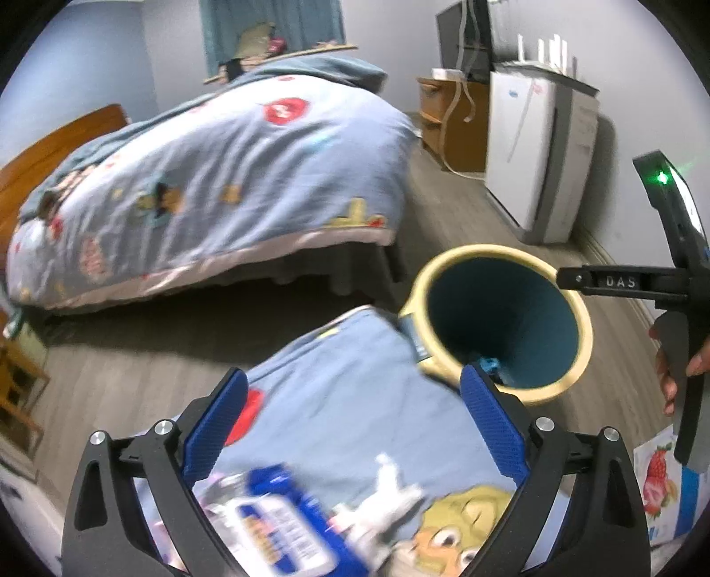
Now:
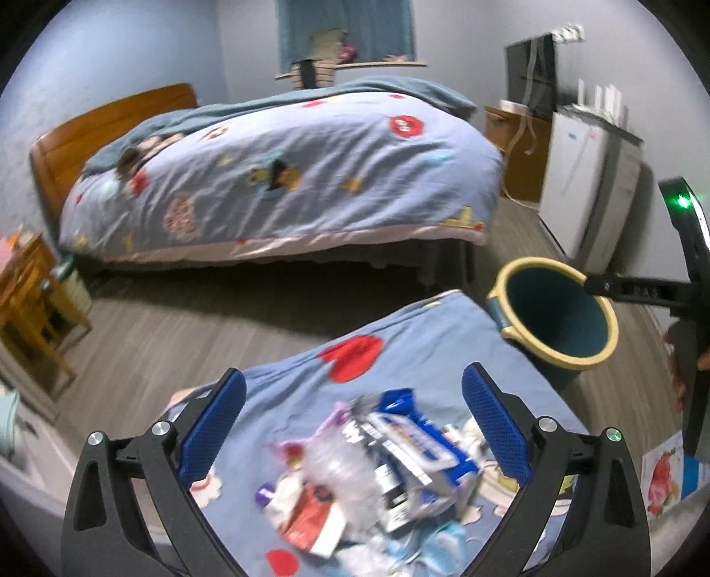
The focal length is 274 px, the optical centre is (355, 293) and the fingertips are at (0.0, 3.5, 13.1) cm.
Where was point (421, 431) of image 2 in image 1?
[295, 521]
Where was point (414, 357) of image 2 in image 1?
[301, 411]
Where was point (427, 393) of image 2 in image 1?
[316, 460]
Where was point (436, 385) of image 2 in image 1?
[328, 448]
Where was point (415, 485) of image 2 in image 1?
out of view
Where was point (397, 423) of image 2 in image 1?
[260, 513]
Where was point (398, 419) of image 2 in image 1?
[267, 504]
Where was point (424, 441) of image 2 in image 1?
[287, 541]
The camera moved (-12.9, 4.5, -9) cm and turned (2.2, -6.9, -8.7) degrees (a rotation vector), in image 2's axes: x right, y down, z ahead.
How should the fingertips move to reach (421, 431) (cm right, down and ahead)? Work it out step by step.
Same point in image 1: (295, 521)
Lens distortion: too large to triangulate
Depth by eye ≈ 25.6 cm
Right of the camera ≈ 7.0 cm
Down from the camera ≈ 14.6 cm
From the fingertips = (right, down, depth) - fingertips = (7.0, 14.6, 25.6) - (0.0, 3.5, 13.1) = (7.0, 11.1, 12.5) cm
Is that point where the fingertips would close? no
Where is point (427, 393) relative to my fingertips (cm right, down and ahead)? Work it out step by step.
Same point in image 1: (316, 460)
Lens distortion: too large to triangulate
Depth by eye ≈ 32.5 cm
Right of the camera ≈ 9.2 cm
Down from the camera ≈ 12.9 cm
From the fingertips = (right, down, depth) - fingertips = (9.2, 12.9, 32.5) - (0.0, 3.5, 13.1) = (9.2, 9.4, 19.4) cm
Is that point where the fingertips would close? no
